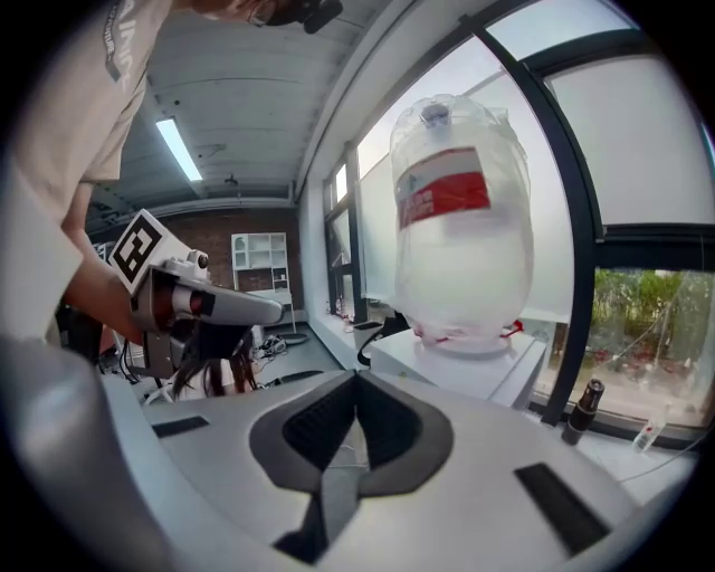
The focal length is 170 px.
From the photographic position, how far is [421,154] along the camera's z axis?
21.6cm

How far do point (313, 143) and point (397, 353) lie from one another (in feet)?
8.16

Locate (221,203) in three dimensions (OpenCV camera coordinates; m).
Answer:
(-2.557, -1.544, 2.408)

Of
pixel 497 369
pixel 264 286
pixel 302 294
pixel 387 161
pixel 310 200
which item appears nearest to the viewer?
pixel 497 369

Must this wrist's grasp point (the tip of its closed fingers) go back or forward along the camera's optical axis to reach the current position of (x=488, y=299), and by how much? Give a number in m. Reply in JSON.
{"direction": "forward", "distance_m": 0.101}

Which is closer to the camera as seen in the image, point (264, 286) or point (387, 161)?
point (387, 161)

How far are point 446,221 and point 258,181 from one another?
366.3 cm

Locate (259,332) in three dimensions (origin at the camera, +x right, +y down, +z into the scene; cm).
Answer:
(-171.3, 76.9, 257.8)

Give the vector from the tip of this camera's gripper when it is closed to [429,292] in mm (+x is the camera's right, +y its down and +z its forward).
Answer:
(115, -45, 146)

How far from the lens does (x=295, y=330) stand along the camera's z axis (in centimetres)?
291.3

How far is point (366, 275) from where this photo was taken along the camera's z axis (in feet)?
5.84

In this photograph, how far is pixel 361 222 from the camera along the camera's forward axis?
1748 millimetres

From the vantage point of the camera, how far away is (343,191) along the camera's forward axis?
2.17 m

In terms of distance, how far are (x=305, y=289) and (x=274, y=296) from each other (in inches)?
23.48

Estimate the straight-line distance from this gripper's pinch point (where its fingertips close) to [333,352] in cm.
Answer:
193.5

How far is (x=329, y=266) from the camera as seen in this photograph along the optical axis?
2.61 metres

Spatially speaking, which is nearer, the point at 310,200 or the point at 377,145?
the point at 377,145

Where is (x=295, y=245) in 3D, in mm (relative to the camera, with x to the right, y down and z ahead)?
(-1345, -876, 3317)

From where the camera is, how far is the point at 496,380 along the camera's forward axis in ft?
0.60

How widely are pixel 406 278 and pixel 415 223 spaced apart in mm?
92

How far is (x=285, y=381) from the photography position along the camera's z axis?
129.6 centimetres

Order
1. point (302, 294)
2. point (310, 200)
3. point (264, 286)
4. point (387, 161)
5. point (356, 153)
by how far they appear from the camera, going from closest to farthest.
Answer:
1. point (387, 161)
2. point (356, 153)
3. point (310, 200)
4. point (264, 286)
5. point (302, 294)

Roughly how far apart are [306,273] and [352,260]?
1.37 m

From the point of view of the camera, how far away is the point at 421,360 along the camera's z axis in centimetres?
27.3

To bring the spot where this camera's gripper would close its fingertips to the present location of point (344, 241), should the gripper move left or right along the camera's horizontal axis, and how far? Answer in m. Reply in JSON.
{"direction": "left", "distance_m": 0.208}

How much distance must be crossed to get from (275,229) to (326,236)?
1.39m

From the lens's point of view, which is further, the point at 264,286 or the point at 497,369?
the point at 264,286
